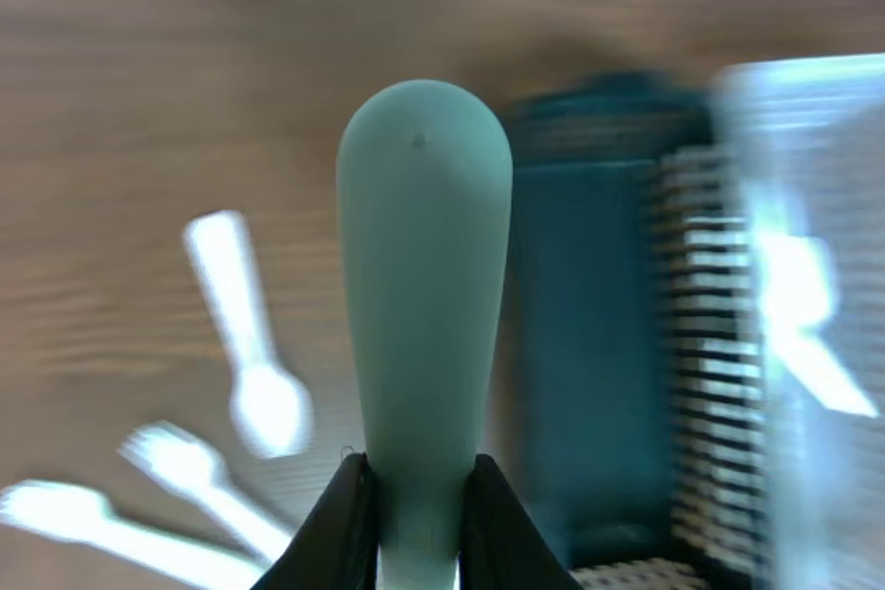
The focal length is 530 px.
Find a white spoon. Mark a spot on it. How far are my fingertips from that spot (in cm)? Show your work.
Where the fingertips would meet: pixel (406, 484), depth ≈ 9.5 cm
White spoon: pixel (271, 410), depth ≈ 34.2 cm
Ahead = object depth − fingertip depth = 34.2 − 9.5 = 24.7 cm
Right of the fingertips ≈ -9.0 cm
Down from the fingertips ≈ 4.0 cm
Total distance = √(ahead² + right² + down²) = √(24.7² + (-9.0)² + 4.0²) = 26.6 cm
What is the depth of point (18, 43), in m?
0.343
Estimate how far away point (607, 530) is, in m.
0.352
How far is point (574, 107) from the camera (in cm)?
33.4
